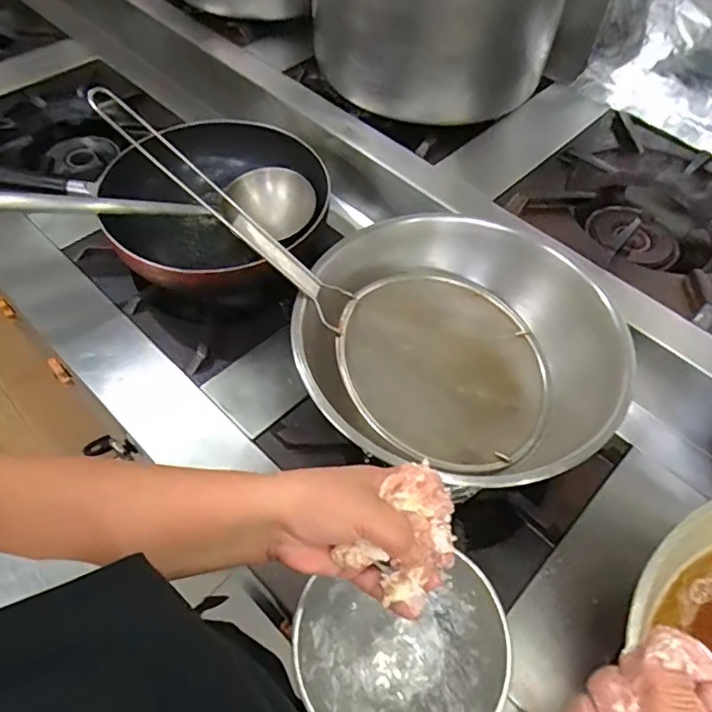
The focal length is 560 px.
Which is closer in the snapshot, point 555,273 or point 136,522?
point 136,522

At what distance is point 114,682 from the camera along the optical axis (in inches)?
8.10

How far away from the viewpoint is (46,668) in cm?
19.4

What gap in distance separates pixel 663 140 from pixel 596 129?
0.089 metres

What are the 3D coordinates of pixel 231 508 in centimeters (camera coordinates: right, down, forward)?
(-7.8, 9.6, 34.9)

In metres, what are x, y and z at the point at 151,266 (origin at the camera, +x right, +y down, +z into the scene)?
(-0.227, -0.099, 0.617)

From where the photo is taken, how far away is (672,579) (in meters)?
0.480

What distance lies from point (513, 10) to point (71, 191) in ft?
1.893

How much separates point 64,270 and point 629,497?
75.4 cm

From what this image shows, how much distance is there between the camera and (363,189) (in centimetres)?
86.7

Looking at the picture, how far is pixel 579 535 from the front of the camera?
0.573 metres

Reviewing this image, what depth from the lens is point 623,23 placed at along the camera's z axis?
774 millimetres

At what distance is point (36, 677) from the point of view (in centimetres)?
19.0

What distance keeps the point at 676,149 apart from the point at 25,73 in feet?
3.589

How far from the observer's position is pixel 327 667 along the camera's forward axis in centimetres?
47.1

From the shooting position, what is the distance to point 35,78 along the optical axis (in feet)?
3.330

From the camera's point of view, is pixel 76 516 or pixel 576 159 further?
pixel 576 159

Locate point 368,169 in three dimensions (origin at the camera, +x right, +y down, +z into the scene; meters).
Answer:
(0.018, -0.278, 0.828)

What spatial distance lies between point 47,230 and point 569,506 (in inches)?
30.63

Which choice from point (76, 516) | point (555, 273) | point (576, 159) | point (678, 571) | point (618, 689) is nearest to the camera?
point (618, 689)

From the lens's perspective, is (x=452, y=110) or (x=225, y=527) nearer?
(x=225, y=527)

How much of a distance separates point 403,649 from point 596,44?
0.845m

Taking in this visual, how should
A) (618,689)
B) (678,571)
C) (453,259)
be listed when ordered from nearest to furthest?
(618,689) → (678,571) → (453,259)
